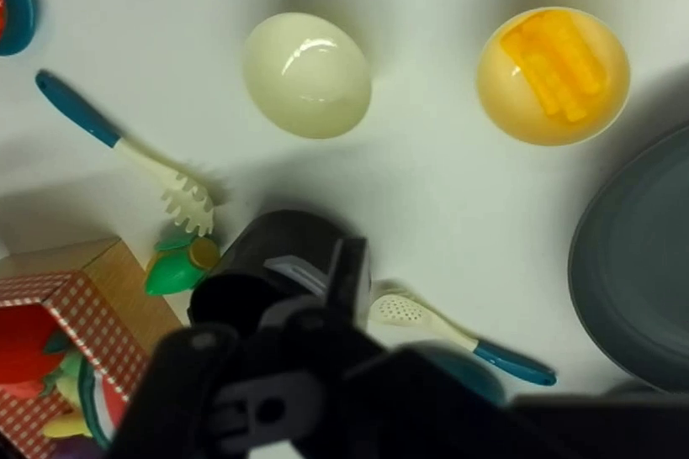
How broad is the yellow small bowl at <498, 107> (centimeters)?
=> Roughly 8.1 cm.
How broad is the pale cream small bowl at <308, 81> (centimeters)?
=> Roughly 8.0 cm.
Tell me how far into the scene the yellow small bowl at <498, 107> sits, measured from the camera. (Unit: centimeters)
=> The camera is 35.5 cm from the yellow small bowl at <498, 107>.
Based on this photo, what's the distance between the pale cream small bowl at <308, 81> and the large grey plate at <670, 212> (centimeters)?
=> Close to 24.9 cm.
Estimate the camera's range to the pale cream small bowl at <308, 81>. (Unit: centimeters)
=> Close to 40.5 cm.
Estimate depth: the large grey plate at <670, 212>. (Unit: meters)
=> Its depth is about 0.396 m.
